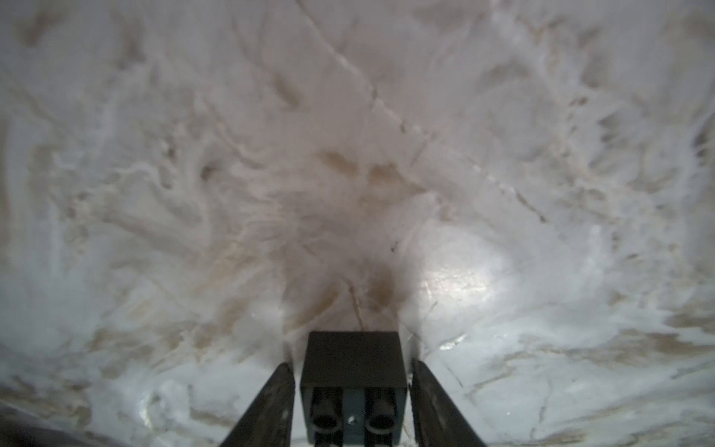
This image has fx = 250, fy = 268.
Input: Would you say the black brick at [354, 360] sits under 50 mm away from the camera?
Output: no
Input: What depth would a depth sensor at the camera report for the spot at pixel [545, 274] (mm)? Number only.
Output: 78
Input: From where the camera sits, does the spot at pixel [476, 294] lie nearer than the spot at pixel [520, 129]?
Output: no
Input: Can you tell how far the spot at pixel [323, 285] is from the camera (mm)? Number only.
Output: 81
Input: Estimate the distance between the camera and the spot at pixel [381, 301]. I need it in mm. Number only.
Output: 83
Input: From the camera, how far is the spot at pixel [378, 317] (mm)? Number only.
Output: 86
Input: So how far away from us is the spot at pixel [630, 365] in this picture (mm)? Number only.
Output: 95
